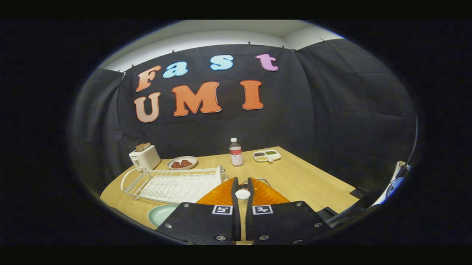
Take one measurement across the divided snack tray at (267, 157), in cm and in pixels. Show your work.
Actual size ≈ 16.6 cm
Edge pixels: (253, 156), (280, 154)
Size in pixels = sqrt((280 - 253)^2 + (156 - 154)^2) = 27 px
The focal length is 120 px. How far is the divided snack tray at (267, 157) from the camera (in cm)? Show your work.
Distance = focal length * actual size / size in pixels = 120 * 16.6 / 27 = 73.8 cm
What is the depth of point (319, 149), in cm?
84.3
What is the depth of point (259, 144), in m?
0.889
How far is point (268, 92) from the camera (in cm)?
81.3
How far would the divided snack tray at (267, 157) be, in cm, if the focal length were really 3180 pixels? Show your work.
Distance = focal length * actual size / size in pixels = 3180 * 16.6 / 27 = 1955.1 cm
